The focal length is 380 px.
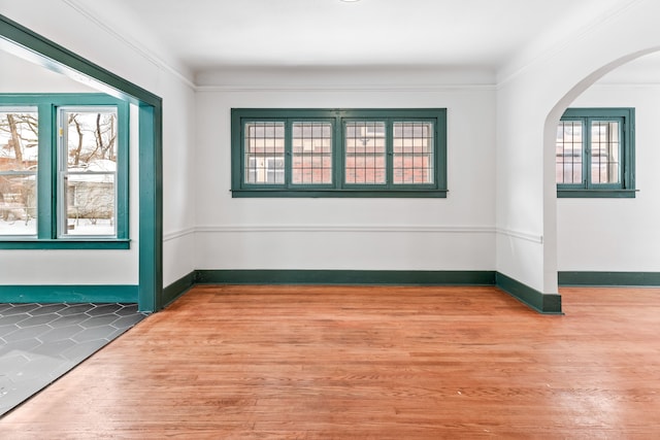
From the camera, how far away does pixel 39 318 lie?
3832 millimetres

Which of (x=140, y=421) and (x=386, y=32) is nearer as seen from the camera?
(x=140, y=421)

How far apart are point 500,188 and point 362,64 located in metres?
2.42

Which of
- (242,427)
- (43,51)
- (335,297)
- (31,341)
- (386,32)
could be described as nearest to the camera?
(242,427)

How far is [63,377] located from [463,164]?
4.81m

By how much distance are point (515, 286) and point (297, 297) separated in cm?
265

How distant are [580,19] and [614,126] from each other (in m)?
2.47

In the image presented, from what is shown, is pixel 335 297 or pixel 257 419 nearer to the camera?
pixel 257 419

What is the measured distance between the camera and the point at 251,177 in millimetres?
5355

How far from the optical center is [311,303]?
444 cm

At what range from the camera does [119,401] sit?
7.54 feet

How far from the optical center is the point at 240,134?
5.28m

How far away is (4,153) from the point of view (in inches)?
178

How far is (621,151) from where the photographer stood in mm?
5156

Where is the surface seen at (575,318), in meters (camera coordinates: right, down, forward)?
(2.48, 1.00, 3.88)

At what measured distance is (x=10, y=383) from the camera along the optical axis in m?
2.50

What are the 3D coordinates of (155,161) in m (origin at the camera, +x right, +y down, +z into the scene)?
(-1.86, -0.63, 4.10)

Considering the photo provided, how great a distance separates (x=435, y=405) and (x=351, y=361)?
0.77 m

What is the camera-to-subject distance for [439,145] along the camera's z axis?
522 cm

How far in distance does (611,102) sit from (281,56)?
4.37 m

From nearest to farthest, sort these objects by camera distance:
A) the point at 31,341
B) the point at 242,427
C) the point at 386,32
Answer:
the point at 242,427 → the point at 31,341 → the point at 386,32

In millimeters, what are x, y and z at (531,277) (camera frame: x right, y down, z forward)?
(2263, 648, 4320)
